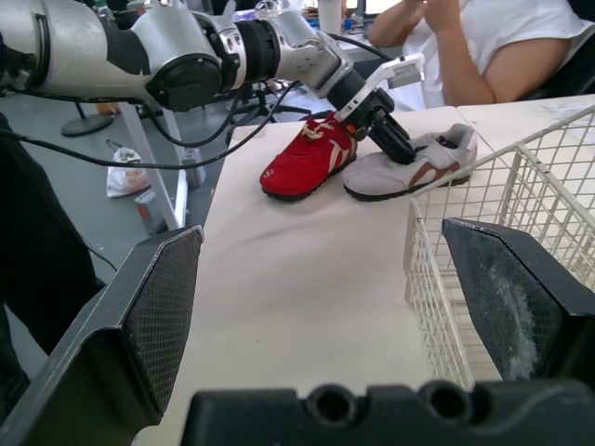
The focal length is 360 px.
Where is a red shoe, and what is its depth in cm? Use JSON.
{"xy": [323, 149], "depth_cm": 45.8}
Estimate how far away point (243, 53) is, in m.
0.34
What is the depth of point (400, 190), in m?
0.42
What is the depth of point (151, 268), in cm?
7.1
